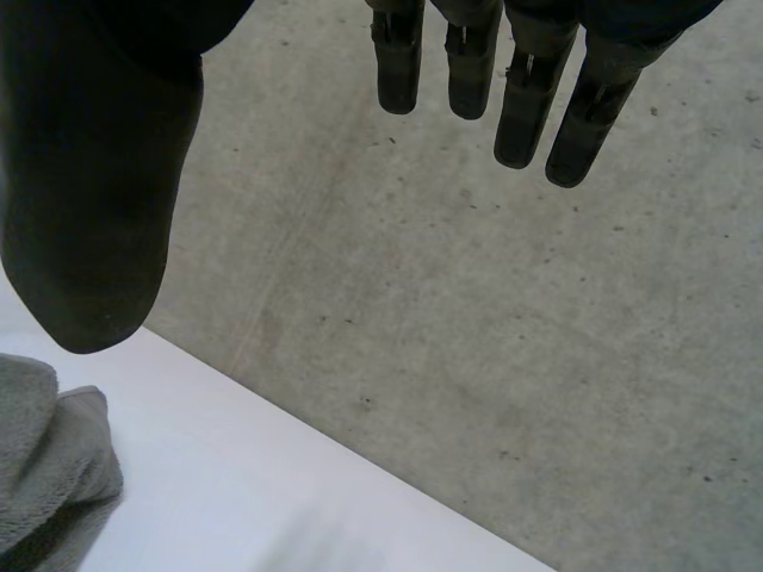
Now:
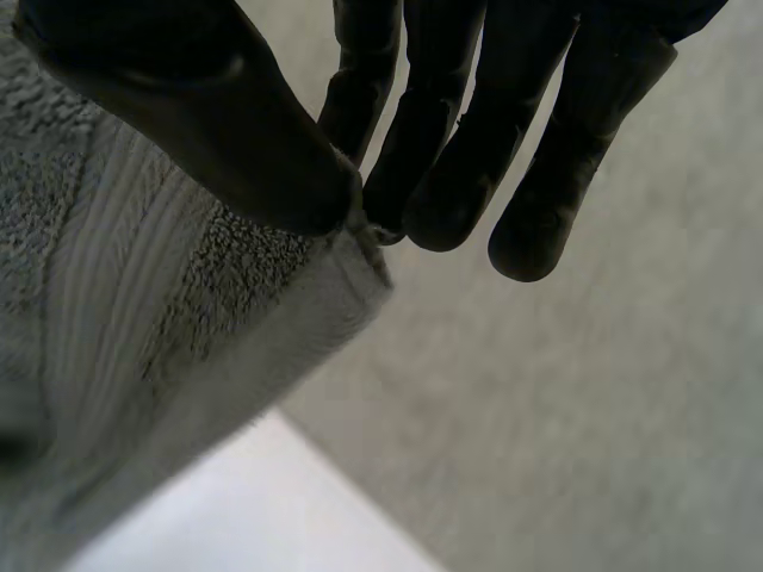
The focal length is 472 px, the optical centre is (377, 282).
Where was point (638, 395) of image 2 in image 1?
[747, 353]
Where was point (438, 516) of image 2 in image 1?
[556, 529]
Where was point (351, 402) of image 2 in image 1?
[435, 429]
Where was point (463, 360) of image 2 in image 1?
[544, 359]
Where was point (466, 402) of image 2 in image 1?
[558, 402]
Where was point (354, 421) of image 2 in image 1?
[443, 448]
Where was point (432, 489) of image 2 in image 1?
[543, 501]
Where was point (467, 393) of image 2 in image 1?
[557, 393]
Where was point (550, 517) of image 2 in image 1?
[680, 506]
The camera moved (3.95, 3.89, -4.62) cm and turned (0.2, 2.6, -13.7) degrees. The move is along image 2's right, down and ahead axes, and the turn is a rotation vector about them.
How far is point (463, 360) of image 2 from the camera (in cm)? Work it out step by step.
Match in image 1: (544, 359)
Lens distortion: small
With the camera's turn undone = (544, 359) rotated by (-0.2, -2.6, 13.7) degrees = (498, 394)
Parallax in x = 498 − 463 = 35 px
Pixels from centre = 498 − 377 = 121 px
Depth = (focal length × move right − pixels from centre × move ahead) ÷ parallax = (472 × 3.95 − 121 × (-4.62)) ÷ 35 = (1864.4 − (-559.02)) ÷ 35 = 2423.42 ÷ 35 = 69.2 cm
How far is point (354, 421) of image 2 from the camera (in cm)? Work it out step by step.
Match in image 1: (443, 448)
Lens distortion: small
With the camera's turn undone = (443, 448) rotated by (-0.2, -2.6, 13.7) degrees = (380, 458)
Parallax in y = 458 − 421 = 37 px
Pixels from centre = 458 − 282 = 176 px
Depth = (focal length × move down − pixels from centre × move ahead) ÷ parallax = (472 × 3.89 − 176 × (-4.62)) ÷ 37 = (1836.08 − (-813.12)) ÷ 37 = 2649.2 ÷ 37 = 71.6 cm
